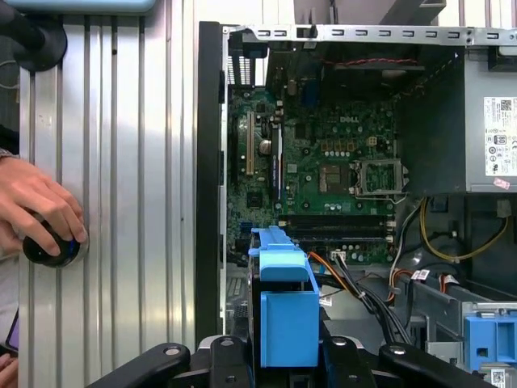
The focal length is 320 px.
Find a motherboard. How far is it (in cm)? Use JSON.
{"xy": [315, 171], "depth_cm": 44.8}
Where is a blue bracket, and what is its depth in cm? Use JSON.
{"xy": [289, 313], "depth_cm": 11.3}
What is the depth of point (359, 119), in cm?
45.1
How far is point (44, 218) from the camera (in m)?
0.398
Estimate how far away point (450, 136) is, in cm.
33.3
